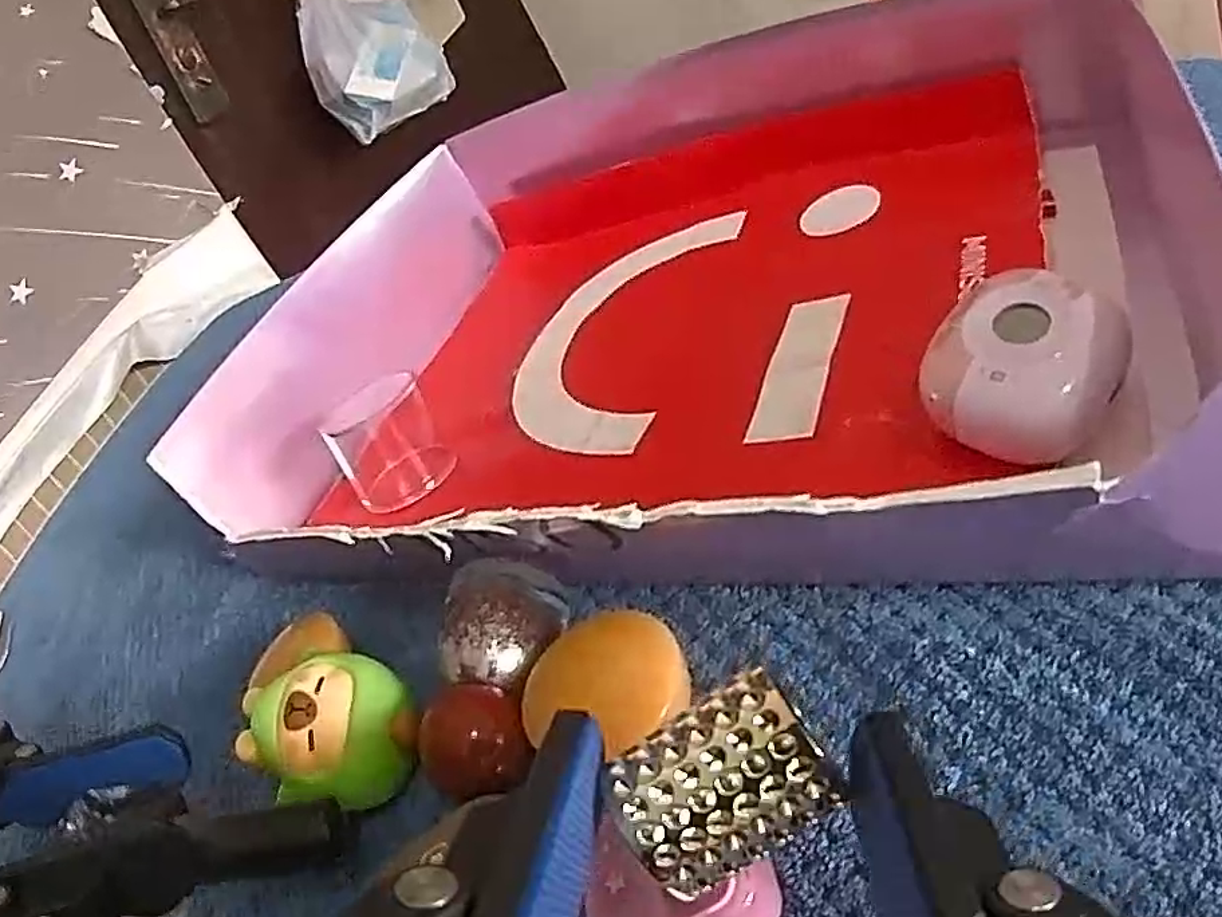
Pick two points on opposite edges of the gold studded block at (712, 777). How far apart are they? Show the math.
Physical size ~ 2.4 cm
Edge pixels: (674, 720), (764, 855)
Size in pixels = sqrt((764 - 674)**2 + (855 - 720)**2) = 162 px
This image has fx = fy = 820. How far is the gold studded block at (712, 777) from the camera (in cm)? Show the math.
Distance from the camera = focal length * physical size / size in pixels = 820 * 2.4 / 162 = 12.1 cm
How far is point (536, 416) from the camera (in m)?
0.271
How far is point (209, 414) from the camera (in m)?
0.256
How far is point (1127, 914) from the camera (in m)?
0.109
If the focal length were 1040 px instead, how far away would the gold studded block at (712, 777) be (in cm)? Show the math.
Distance from the camera = focal length * physical size / size in pixels = 1040 * 2.4 / 162 = 15.4 cm
